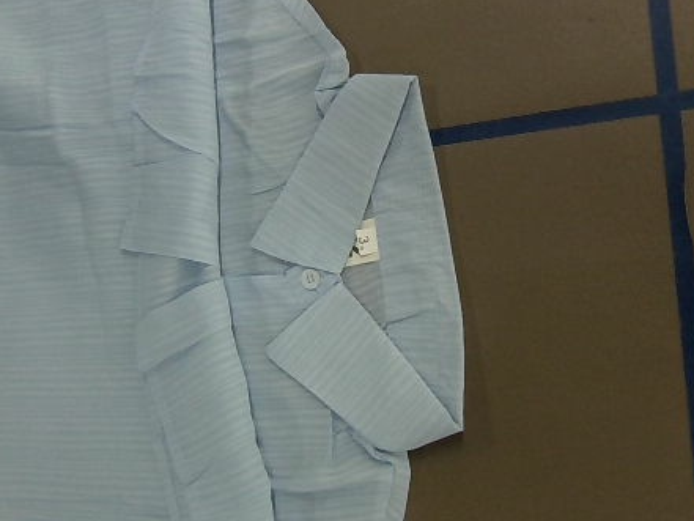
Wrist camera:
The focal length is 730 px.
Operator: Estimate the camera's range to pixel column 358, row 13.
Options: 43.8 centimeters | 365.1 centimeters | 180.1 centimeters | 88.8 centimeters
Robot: 43.8 centimeters
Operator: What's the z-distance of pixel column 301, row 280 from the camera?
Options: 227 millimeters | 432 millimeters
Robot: 432 millimeters
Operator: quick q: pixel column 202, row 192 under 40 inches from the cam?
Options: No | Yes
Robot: Yes
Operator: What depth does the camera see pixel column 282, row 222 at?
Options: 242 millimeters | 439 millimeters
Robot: 439 millimeters
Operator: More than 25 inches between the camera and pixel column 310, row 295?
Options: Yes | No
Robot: No
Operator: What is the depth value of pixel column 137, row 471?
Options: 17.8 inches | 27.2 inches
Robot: 17.8 inches
